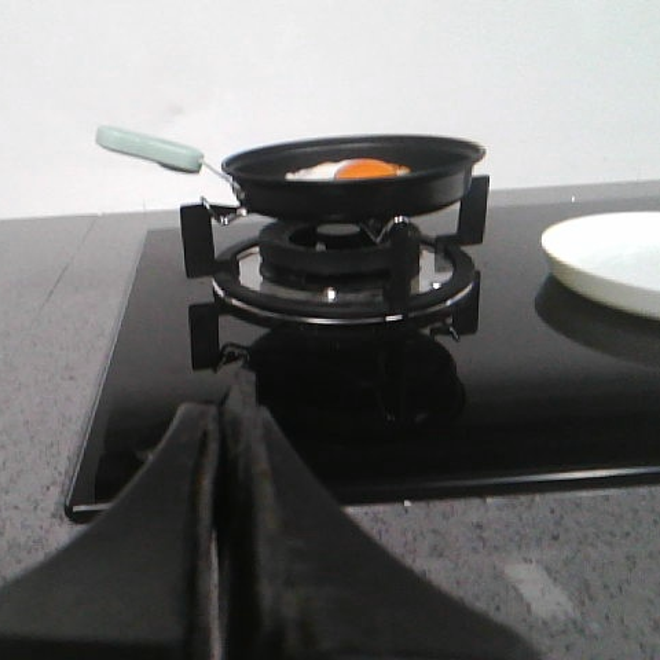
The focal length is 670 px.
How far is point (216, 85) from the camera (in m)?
0.687
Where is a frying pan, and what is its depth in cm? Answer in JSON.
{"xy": [436, 184], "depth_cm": 36.9}
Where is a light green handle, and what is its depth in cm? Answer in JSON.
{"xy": [179, 157], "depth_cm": 40.1}
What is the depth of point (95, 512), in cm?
25.0
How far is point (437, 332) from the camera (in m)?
0.383
